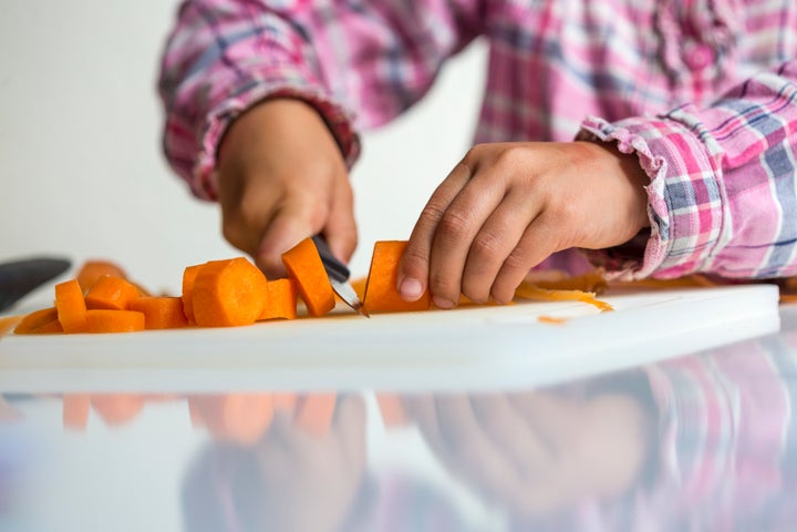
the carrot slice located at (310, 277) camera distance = 54.8 centimeters
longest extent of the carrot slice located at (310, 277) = 2.9 centimeters
